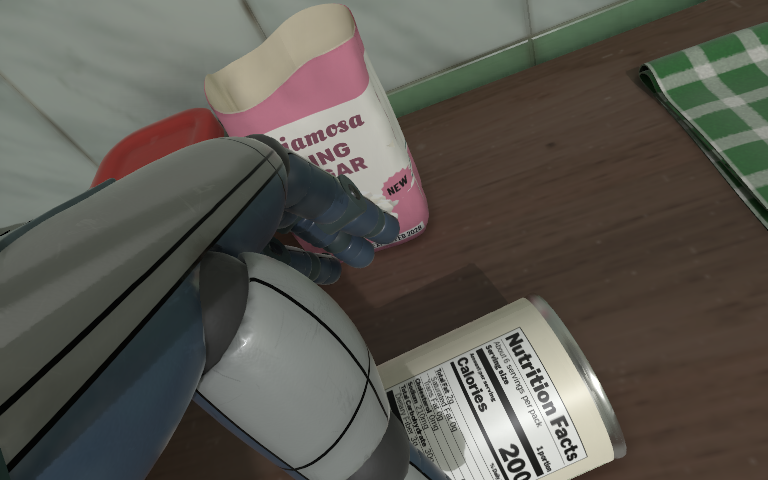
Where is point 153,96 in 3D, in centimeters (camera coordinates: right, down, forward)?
(-19.1, -11.9, 40.4)

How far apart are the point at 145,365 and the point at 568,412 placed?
0.520 ft

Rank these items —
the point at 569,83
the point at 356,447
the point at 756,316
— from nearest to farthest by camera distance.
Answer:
the point at 356,447 → the point at 756,316 → the point at 569,83

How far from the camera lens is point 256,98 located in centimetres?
31.6

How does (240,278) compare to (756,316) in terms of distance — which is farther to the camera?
(756,316)

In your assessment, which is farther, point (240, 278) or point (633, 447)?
point (633, 447)

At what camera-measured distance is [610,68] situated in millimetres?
386

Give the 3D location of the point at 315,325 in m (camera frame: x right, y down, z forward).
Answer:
(-0.012, 0.015, 0.085)

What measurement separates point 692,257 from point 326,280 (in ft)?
0.662

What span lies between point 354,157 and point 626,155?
18.5 cm

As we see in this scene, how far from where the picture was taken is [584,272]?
0.284 metres

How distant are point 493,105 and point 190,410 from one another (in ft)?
1.066

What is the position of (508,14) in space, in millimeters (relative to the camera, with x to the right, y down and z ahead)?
(100, -180, 389)

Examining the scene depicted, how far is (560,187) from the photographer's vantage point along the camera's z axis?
1.078 feet

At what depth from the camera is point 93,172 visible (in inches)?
17.78

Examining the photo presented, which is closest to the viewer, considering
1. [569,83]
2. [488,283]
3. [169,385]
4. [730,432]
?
[169,385]

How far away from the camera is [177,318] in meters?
0.070

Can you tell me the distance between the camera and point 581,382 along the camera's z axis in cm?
17.9

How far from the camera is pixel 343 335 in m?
0.090

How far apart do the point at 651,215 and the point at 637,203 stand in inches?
0.48

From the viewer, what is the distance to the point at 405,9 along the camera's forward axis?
0.377 metres

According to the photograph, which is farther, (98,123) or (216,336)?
(98,123)

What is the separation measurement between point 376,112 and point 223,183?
0.603 ft
